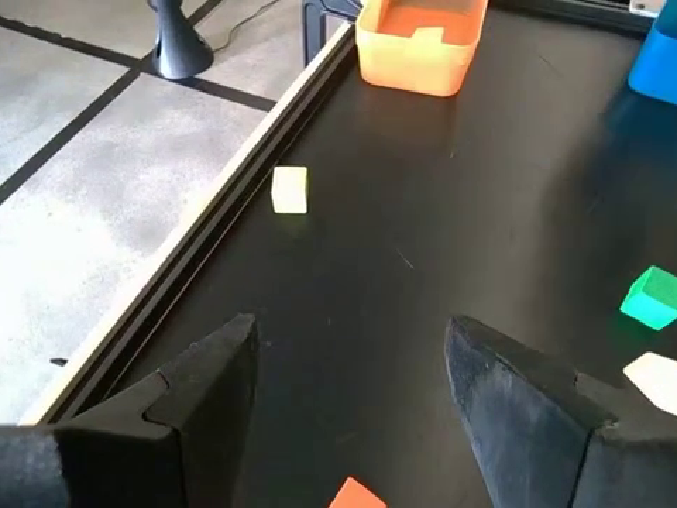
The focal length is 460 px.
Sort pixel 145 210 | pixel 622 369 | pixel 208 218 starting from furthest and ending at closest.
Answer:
pixel 145 210, pixel 208 218, pixel 622 369

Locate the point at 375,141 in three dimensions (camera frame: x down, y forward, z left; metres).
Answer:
(-0.115, 0.475, -0.038)

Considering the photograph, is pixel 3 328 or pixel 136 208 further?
pixel 136 208

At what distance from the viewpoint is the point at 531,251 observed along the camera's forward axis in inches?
15.63

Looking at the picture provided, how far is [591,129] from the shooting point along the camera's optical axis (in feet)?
1.577

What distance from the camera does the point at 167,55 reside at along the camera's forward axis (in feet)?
6.114

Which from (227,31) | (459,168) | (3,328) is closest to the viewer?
(459,168)

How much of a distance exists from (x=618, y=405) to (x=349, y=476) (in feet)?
0.879

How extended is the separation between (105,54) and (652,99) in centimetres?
218.0

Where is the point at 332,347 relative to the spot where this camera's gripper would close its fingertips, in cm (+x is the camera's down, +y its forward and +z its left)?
(5.2, 24.1, 1.0)

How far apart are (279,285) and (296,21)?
2055 mm

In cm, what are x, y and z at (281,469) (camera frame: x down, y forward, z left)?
(14.5, 30.3, 3.9)

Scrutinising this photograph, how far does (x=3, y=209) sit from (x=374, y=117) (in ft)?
5.118

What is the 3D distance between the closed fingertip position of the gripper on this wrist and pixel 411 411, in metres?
0.238

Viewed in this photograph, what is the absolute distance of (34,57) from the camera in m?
2.000

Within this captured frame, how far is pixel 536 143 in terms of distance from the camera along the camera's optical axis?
0.470 m

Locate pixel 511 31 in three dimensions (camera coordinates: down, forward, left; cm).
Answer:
(-27.8, 58.2, -21.6)

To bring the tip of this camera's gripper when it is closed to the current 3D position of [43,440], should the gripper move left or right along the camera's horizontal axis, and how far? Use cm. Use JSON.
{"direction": "left", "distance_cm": 2.7}

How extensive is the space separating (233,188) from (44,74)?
6.750 ft

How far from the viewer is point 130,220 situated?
4.843 ft

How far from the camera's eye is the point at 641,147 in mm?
465

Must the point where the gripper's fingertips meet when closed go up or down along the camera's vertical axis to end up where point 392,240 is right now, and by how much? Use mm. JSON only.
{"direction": "up", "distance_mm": 32}

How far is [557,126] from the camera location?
1.589 ft

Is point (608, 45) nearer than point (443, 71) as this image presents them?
No

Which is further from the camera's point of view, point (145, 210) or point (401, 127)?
point (145, 210)

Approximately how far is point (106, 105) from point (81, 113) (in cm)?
10.4

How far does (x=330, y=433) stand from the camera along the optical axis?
1.037 feet
